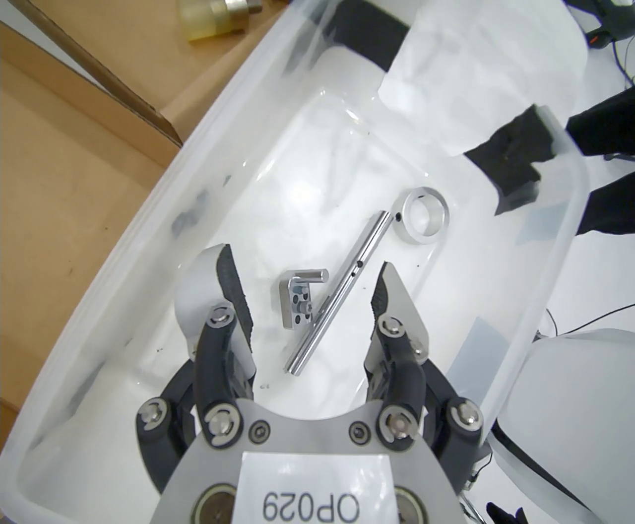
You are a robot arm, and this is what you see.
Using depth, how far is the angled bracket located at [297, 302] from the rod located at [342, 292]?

Around 4.1 cm.

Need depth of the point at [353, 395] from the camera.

Roughly 20.8 cm from the viewpoint.

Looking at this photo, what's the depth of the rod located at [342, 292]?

Roughly 19.8 cm from the viewpoint.

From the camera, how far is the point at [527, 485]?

It's roughly 24.6 cm from the lens.

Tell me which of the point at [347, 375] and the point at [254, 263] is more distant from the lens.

The point at [347, 375] sits farther back.

